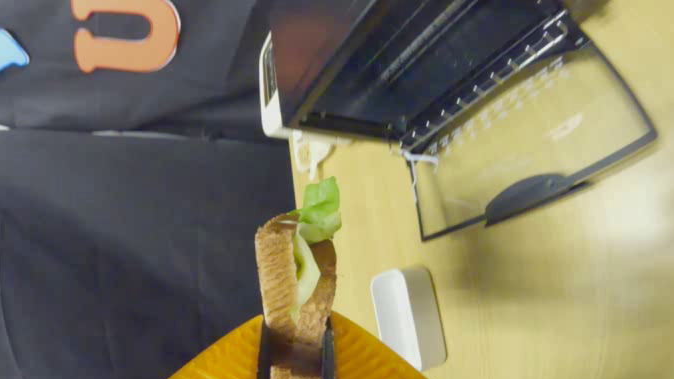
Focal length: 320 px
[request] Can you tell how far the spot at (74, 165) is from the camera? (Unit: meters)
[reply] About 0.738 m.
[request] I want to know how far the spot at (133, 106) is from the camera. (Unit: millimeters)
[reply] About 781 mm.
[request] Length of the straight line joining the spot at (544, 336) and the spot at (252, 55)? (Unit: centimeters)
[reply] About 84.1 cm.
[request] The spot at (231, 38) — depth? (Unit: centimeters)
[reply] About 65.9 cm.
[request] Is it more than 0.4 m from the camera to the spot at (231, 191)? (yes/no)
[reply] Yes.
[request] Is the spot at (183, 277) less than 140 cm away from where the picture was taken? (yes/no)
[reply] Yes.
